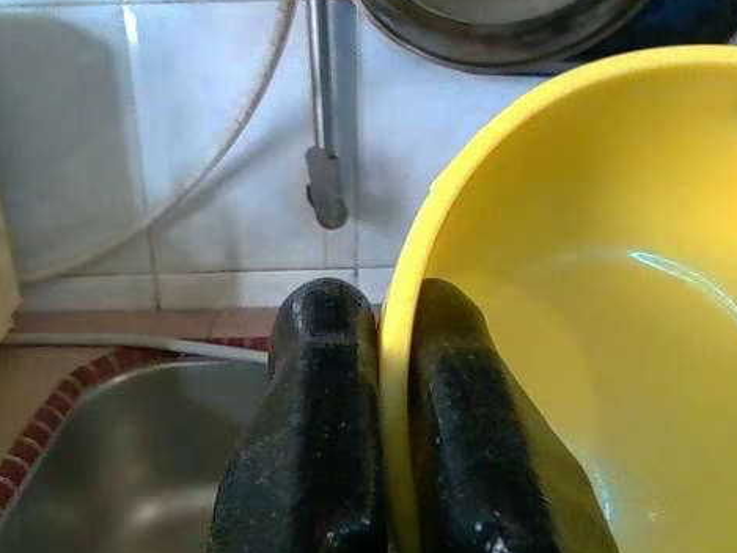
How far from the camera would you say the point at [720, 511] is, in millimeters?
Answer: 138 mm
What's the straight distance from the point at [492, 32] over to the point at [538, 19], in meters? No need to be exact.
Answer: 0.03 m
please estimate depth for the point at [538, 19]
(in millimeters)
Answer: 463 mm
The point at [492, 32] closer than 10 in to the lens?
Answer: no
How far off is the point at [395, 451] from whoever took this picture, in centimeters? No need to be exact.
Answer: 7 cm
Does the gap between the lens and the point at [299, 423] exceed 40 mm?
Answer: yes
